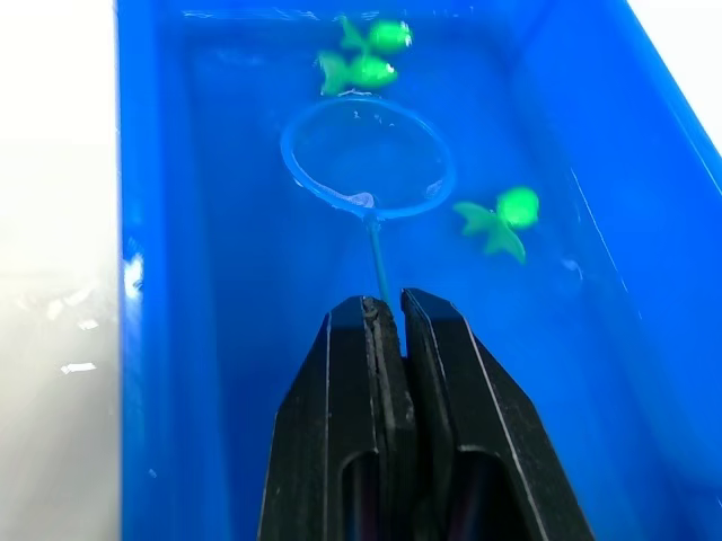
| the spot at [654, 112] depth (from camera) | 18.3 centimetres |
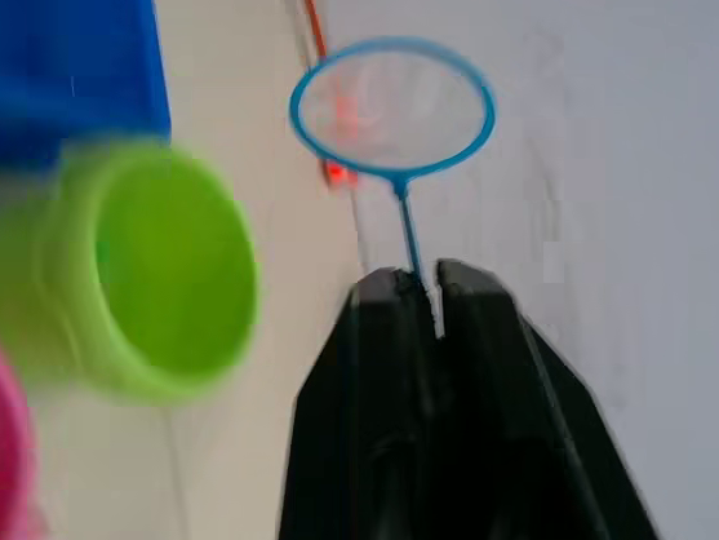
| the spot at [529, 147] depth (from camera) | 68.3 centimetres |
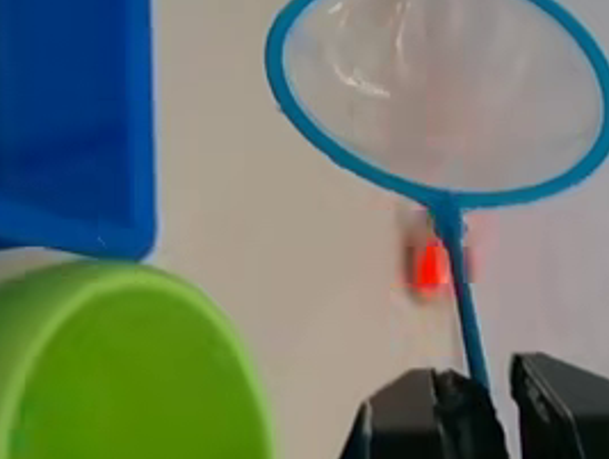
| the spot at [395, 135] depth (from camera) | 18.8 centimetres |
